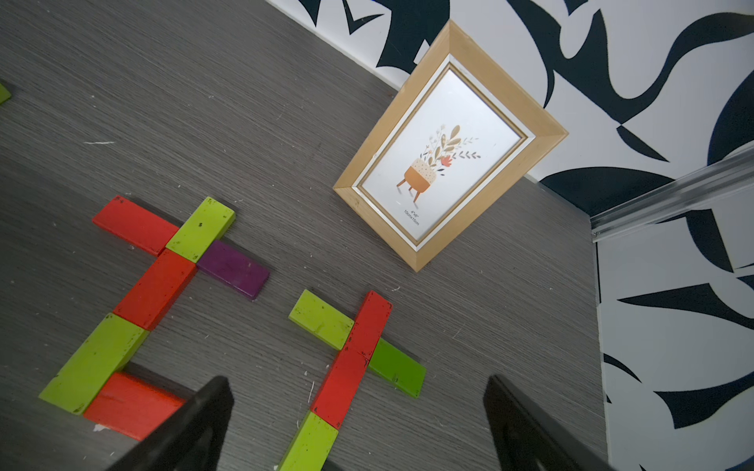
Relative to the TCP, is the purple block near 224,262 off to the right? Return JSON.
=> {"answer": false}
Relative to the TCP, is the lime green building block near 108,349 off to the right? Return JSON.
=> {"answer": false}
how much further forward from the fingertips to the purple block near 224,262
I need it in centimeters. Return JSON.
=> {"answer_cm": 14.8}
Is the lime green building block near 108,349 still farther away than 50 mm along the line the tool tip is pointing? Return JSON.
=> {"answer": true}
